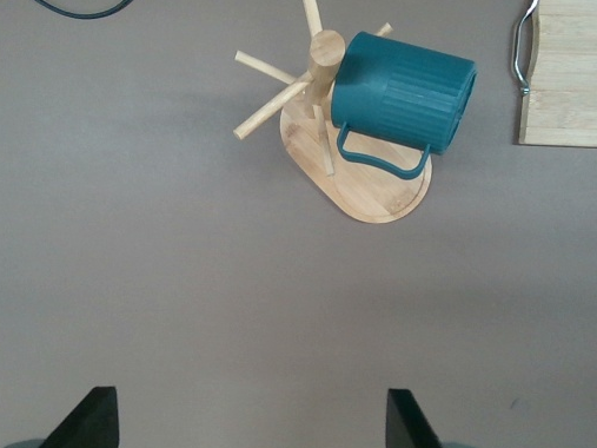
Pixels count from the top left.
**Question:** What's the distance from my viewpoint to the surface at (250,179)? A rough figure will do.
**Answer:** 62 cm

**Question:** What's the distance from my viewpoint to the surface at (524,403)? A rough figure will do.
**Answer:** 65 cm

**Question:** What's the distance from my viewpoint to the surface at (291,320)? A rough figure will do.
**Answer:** 63 cm

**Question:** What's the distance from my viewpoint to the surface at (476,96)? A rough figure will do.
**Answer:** 61 cm

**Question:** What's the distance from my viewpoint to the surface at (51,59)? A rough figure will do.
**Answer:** 60 cm

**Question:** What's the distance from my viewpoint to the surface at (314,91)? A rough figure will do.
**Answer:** 42 cm

